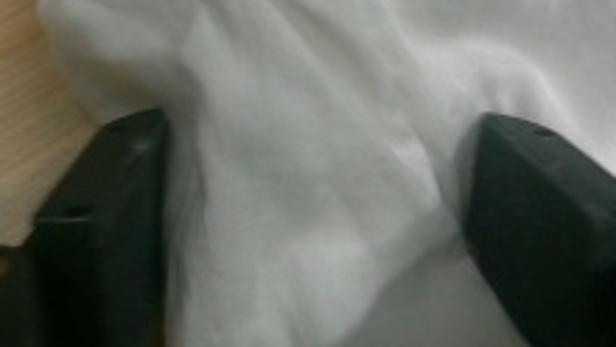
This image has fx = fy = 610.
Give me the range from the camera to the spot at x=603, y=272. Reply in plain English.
The estimated depth of the spot at x=603, y=272 from the camera is 73 mm.
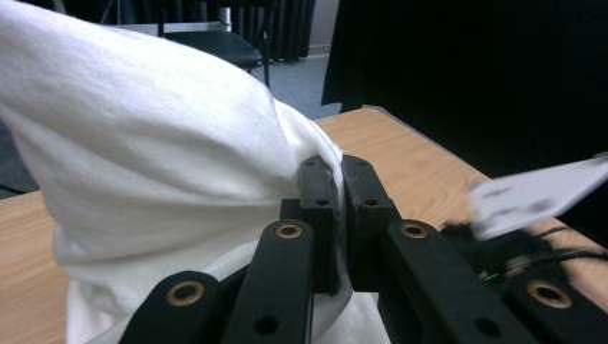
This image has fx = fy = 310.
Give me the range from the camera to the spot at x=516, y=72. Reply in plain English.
The estimated depth of the spot at x=516, y=72 from the camera is 950 mm.
